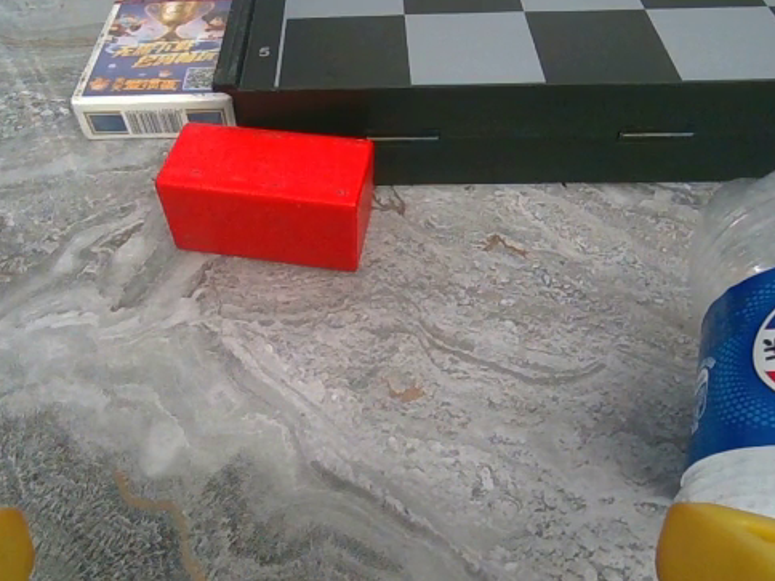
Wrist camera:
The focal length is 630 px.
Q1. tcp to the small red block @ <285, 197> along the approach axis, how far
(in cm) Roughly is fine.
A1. 10

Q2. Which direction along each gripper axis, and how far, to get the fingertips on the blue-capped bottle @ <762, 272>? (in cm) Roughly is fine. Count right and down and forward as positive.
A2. [9, -2, 6]

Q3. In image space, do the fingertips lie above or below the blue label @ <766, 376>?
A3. Below.

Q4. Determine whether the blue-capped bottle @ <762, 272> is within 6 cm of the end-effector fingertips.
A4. No.

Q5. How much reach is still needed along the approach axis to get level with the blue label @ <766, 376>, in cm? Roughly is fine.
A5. 3

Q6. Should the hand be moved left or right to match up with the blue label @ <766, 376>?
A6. right

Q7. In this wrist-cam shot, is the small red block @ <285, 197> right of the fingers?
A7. No.

